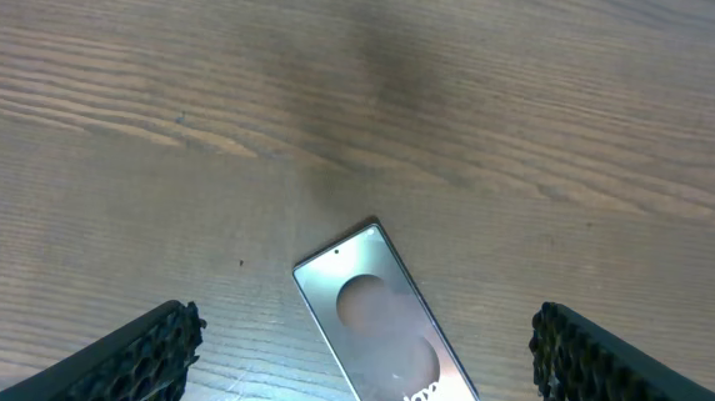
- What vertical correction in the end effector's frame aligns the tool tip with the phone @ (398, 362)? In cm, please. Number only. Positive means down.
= 19
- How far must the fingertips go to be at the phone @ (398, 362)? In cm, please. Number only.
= 24
